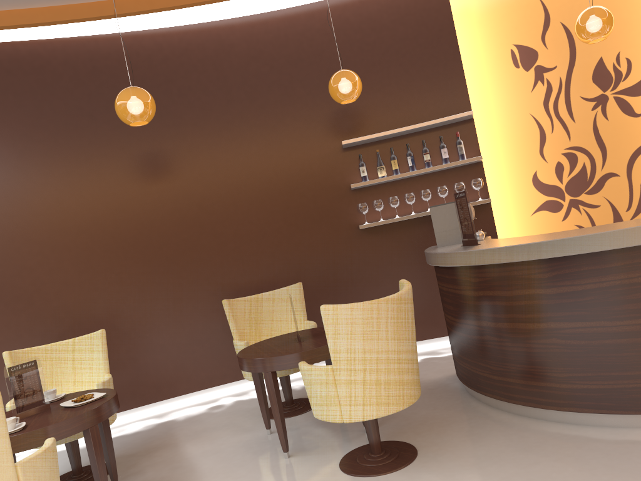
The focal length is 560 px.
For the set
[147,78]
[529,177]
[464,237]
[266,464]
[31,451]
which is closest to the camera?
[266,464]

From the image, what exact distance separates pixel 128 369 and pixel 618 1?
614 centimetres

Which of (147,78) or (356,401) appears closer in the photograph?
(356,401)

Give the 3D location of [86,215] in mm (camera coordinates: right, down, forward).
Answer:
(-2285, -241, 5411)

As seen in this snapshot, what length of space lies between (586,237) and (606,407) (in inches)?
37.9

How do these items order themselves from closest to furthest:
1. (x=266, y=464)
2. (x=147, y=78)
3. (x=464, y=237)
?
(x=266, y=464)
(x=464, y=237)
(x=147, y=78)

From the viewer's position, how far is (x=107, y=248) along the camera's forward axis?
5451mm

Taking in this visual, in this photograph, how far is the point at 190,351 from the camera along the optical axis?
5616mm

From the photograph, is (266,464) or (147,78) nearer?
(266,464)

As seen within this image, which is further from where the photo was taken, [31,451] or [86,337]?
[31,451]

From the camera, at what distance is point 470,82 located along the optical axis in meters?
6.33

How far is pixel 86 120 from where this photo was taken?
5.46m

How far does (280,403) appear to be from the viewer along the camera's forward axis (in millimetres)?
3638

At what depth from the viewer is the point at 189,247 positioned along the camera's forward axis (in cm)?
566

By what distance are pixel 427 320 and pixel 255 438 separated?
2379 mm

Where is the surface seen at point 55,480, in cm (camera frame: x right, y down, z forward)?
(-126, 114, 264)

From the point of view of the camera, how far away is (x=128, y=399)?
543cm

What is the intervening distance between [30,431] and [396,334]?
2.02 m

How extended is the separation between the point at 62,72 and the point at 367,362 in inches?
171

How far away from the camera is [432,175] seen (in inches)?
226

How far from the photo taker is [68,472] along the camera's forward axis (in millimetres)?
4226

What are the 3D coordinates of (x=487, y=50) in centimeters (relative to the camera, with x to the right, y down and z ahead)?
(187, -213, 622)

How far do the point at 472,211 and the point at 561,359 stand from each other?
156 centimetres
